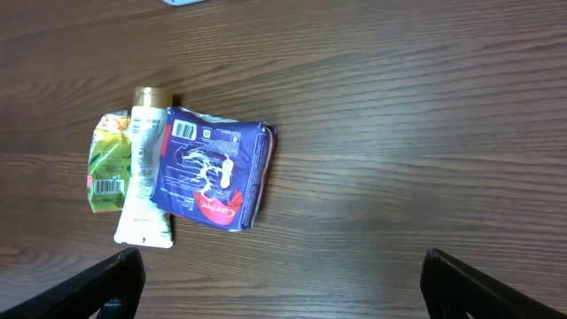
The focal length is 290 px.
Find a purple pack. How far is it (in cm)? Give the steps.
Location: (213, 177)
Endpoints: (159, 159), (264, 180)
Apparent size = √((264 - 159)² + (180 - 159)²) = 107 px
Physical size ≈ 12.8 cm
Distance from the camera = focal length · physical size / apparent size = 290 · 12.8 / 107 = 34.7 cm
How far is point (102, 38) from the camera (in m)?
0.45
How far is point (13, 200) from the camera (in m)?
0.50
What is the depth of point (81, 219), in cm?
45.1
